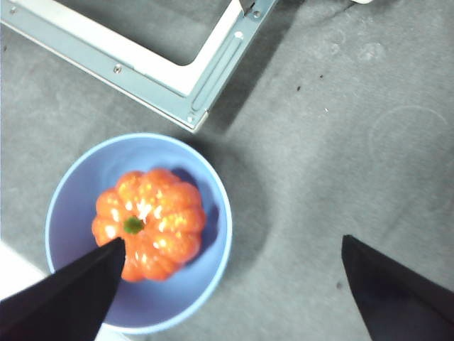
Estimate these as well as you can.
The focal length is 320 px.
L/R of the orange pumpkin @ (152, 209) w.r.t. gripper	left
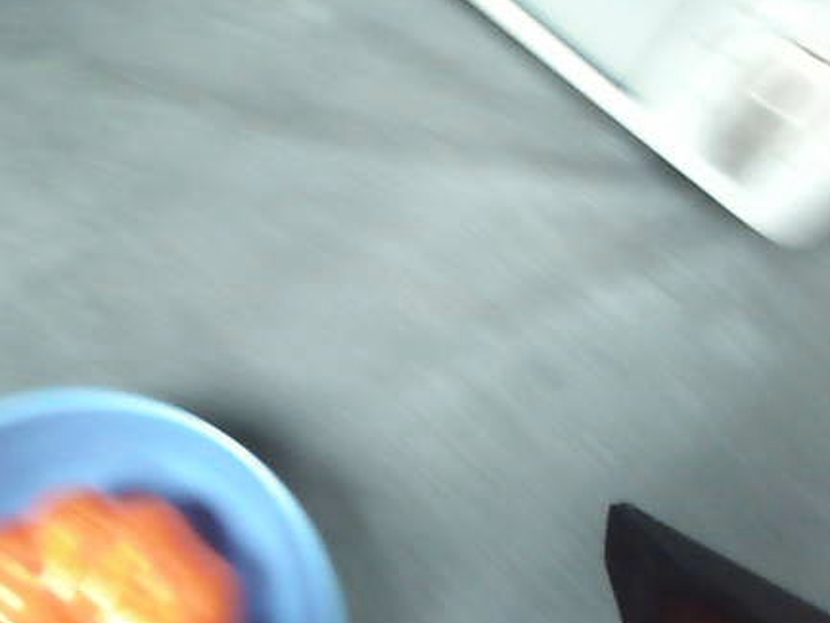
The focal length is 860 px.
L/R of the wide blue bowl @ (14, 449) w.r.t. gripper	left
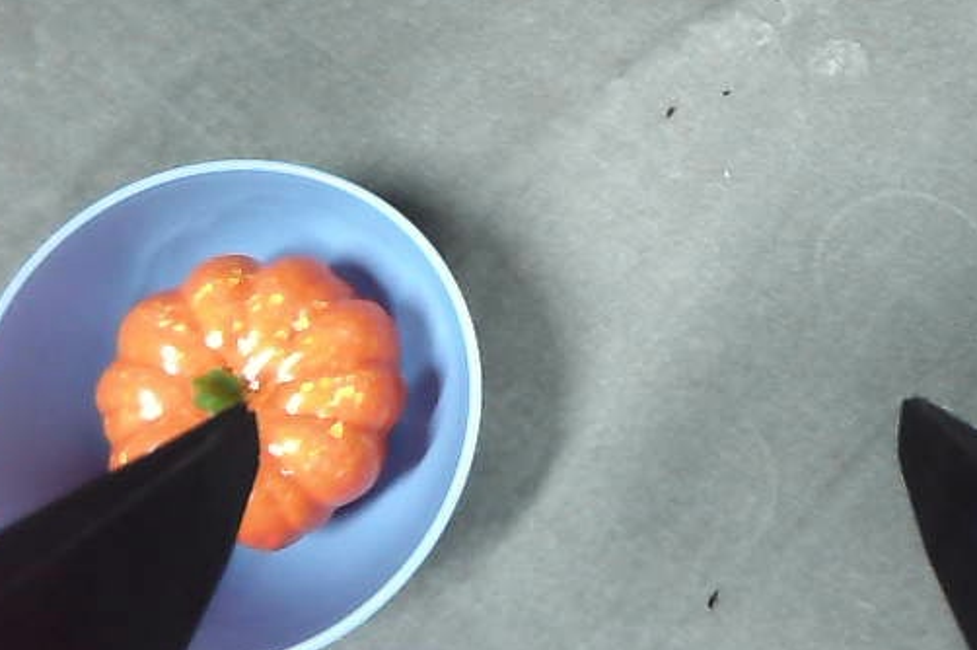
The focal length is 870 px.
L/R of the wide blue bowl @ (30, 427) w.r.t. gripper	left
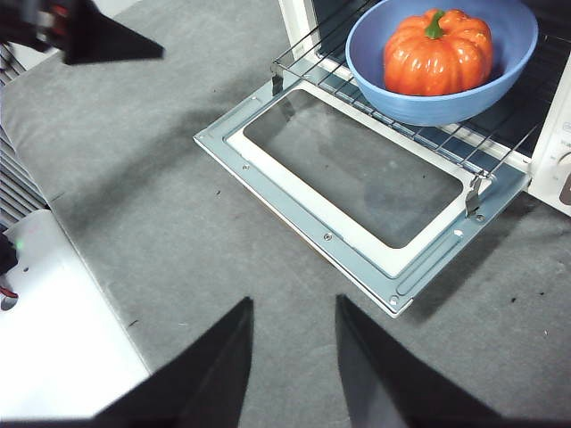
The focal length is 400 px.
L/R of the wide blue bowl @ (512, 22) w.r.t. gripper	right
